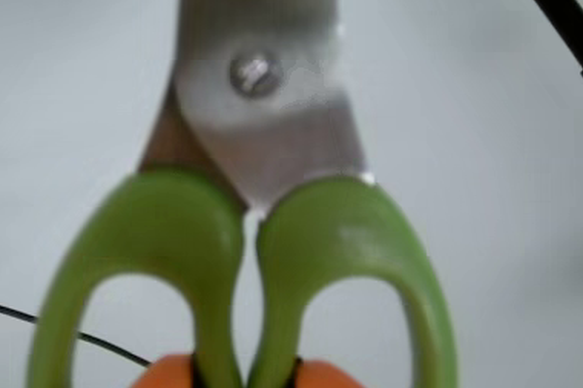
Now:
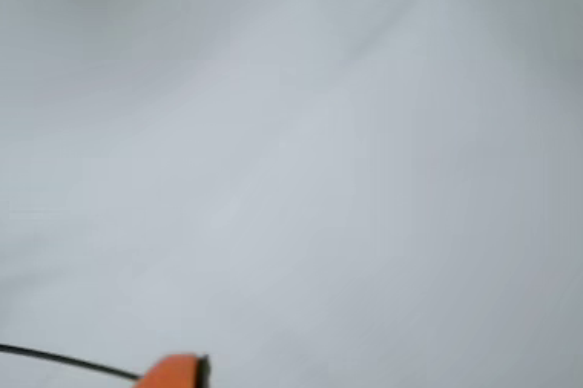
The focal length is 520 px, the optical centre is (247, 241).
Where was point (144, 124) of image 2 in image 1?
[57, 58]
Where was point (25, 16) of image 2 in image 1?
out of view
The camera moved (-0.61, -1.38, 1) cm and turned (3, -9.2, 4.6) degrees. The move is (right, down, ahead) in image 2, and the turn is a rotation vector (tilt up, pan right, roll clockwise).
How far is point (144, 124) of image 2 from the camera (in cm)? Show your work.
Same point in image 1: (57, 58)
Lens distortion: small
With the camera's turn undone = (57, 58) rotated by (-3, 9.2, -4.6) degrees = (137, 107)
Disparity in y = 107 - 124 = -17 px
Pixels from centre = 107 - 241 = -134 px
Depth = (focal length * move down - pixels from centre * move ahead) / disparity = (520 * (-1.38) - (-134) * 1) / (-17) = (-717.6 - (-134)) / (-17) = -583.6 / (-17) = 34.3 cm
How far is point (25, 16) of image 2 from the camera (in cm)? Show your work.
Same point in image 1: out of view, so can't triangulate
Depth by eye ~ 22.4 cm
